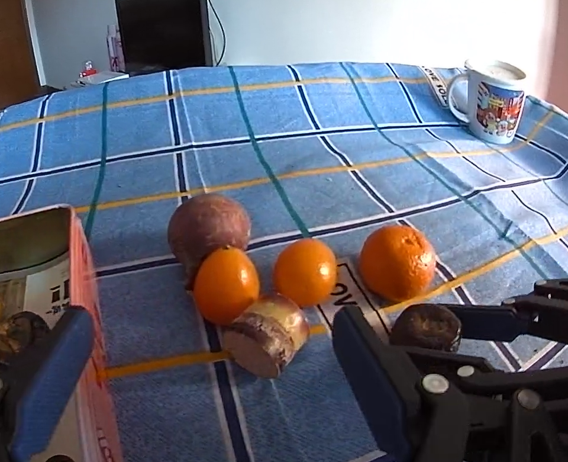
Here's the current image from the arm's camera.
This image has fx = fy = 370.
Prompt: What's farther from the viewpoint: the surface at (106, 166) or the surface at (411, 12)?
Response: The surface at (411, 12).

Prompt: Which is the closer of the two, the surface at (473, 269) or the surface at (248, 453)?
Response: The surface at (248, 453).

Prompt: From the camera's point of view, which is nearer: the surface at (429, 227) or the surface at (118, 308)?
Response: The surface at (118, 308).

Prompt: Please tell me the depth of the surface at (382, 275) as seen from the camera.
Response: Roughly 19.7 cm.

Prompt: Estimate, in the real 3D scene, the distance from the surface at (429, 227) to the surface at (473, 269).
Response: Roughly 5.1 cm.

